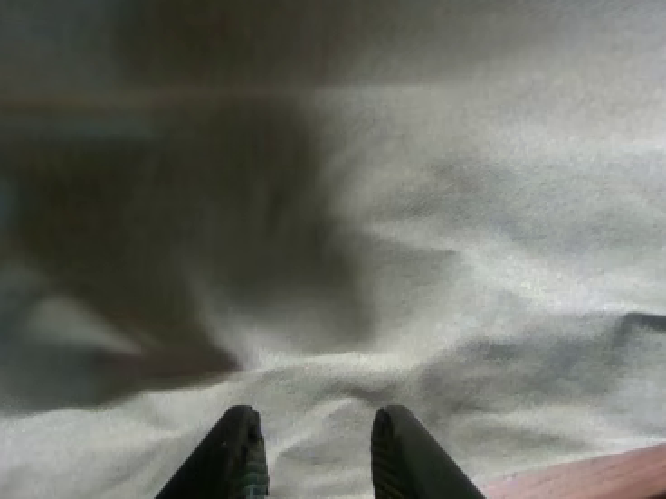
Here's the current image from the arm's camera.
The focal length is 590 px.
What depth does the camera see the surface at (482,102) at?
a: 3.4in
b: 2.1in
Answer: a
Tell me how far it is between the surface at (122,364) and the surface at (536,94).
a: 3.1in
b: 2.2in
Answer: a
What's the camera depth reading for the surface at (138,342)?
a: 2.7in
b: 3.8in
Answer: b
distance camera the surface at (536,94)
a: 0.7in
b: 3.5in
c: 1.6in
d: 0.3in
Answer: b
From where this photo was taken, how far away is the surface at (256,217)?
a: 1.8in
b: 7.1in
c: 0.9in
d: 3.5in
Answer: d
